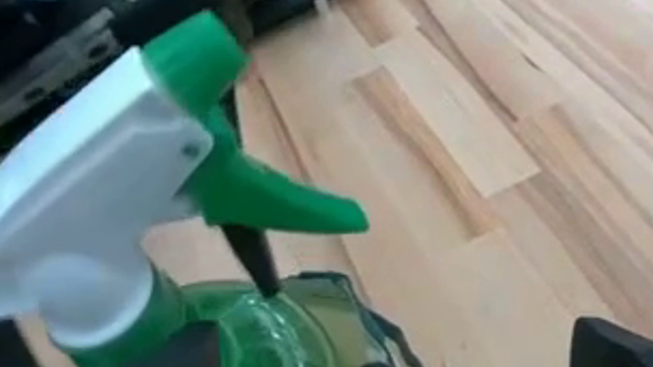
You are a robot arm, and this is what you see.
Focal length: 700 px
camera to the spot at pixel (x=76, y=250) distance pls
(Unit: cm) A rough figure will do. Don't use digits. fourteen centimetres
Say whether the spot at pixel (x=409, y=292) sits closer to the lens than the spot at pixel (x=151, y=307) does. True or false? false
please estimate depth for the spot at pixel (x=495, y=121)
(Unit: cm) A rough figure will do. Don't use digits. forty-nine centimetres
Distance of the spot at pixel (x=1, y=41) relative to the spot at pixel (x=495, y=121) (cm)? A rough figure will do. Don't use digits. thirty-seven centimetres
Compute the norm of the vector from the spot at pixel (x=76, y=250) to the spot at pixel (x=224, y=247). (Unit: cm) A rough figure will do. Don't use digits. thirty-five centimetres
